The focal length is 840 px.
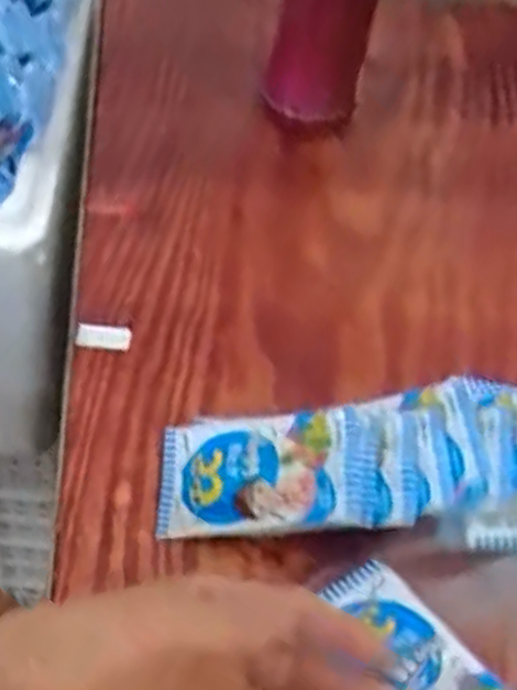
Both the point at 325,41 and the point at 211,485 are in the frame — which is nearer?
the point at 211,485

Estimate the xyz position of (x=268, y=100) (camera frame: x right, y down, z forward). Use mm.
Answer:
(4, -184, 709)

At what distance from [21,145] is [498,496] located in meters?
0.390

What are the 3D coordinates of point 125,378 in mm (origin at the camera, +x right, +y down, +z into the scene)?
(-78, 20, 496)

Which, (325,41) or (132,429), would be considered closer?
(132,429)

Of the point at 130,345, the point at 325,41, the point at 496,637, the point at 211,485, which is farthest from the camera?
the point at 325,41

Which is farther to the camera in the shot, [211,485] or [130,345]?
[130,345]

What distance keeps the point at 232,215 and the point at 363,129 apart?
0.544 ft

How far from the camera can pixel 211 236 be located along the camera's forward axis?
0.599 metres

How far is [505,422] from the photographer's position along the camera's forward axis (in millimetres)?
458

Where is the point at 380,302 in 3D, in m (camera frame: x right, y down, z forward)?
(0.076, -0.024, 0.570)

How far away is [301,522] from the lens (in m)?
0.416

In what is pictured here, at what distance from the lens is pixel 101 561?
0.415m

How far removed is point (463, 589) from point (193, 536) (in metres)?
0.135

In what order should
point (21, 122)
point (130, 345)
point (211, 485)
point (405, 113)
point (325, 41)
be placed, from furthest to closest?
point (405, 113)
point (325, 41)
point (21, 122)
point (130, 345)
point (211, 485)

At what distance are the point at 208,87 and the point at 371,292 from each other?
1.019 feet

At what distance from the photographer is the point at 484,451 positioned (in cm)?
44.5

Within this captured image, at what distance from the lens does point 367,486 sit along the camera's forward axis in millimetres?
427

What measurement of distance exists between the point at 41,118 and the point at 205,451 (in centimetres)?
28.9

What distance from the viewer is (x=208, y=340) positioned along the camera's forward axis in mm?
532

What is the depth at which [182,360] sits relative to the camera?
1.686 feet

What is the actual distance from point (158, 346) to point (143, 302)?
0.033 m

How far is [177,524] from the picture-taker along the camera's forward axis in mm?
428
